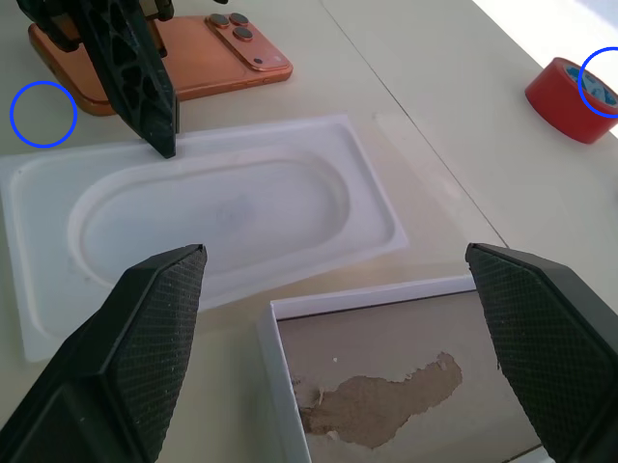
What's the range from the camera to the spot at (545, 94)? About 47.0 cm from the camera.
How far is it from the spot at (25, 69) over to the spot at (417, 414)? Around 31.4 cm.
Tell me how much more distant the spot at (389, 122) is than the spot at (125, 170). About 15.9 cm.
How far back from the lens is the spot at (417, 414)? It's 18.9 cm away.
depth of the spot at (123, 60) Its depth is about 16.9 cm.
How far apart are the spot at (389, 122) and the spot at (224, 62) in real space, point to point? Straight line: 15.5 cm.
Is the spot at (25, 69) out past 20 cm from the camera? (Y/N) Y
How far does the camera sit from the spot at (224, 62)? About 29.4 cm.
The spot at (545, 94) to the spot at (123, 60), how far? My estimate is 49.6 cm.
